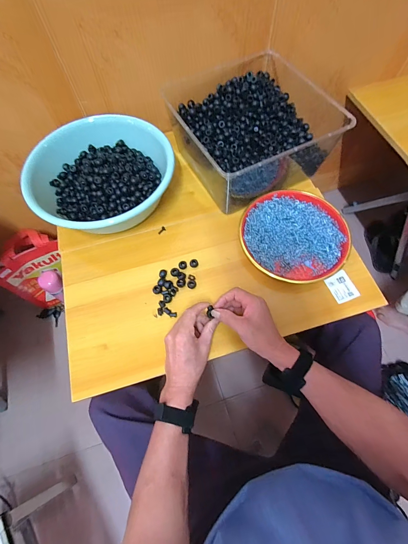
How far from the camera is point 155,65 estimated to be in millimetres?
527

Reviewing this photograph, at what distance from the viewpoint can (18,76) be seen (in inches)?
18.95

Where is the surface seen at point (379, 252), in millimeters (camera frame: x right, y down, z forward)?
(662, -72, 988)

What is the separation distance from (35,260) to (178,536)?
77.5 cm

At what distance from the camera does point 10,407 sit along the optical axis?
81.5 centimetres

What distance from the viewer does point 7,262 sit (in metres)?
0.741

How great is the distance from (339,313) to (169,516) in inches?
16.07

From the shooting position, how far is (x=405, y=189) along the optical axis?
32.37 inches

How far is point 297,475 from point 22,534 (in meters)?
0.681

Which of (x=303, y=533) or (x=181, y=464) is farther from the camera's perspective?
(x=181, y=464)

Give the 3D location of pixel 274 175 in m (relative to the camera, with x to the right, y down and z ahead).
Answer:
(0.150, -0.205, 0.558)

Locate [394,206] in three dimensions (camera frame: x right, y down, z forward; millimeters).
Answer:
(731, -250, 1004)

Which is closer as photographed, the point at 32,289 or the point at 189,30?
the point at 189,30

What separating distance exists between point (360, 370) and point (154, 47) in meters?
0.769

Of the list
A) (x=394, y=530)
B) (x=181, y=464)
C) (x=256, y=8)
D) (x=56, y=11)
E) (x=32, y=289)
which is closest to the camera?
(x=394, y=530)

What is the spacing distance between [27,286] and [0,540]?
605mm

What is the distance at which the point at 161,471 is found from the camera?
336 mm

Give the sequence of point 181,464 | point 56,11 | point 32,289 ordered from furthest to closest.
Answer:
point 32,289 > point 56,11 > point 181,464

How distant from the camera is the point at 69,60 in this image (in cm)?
48.4

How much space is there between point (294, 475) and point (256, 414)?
46.0 cm

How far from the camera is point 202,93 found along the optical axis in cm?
60.6

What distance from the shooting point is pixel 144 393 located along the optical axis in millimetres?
551

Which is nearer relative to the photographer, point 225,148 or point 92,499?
point 225,148
